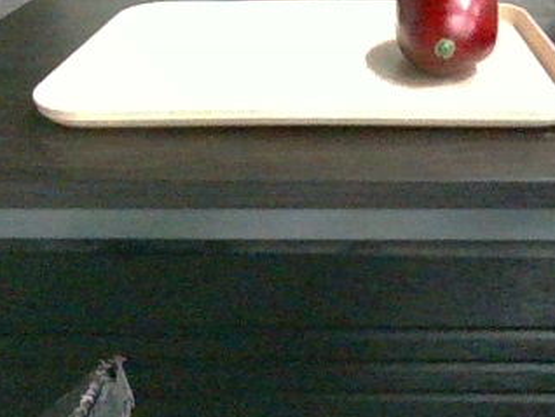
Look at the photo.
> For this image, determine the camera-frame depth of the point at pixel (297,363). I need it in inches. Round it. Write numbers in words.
fourteen inches
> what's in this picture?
a shiny dark red, rounded object with a small green spot sits on a pale tray on a dark surface, with a gripper tip poking in at the bottom left.
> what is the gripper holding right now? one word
nothing
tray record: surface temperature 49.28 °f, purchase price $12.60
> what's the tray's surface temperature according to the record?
49.28 °f
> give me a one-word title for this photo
tray
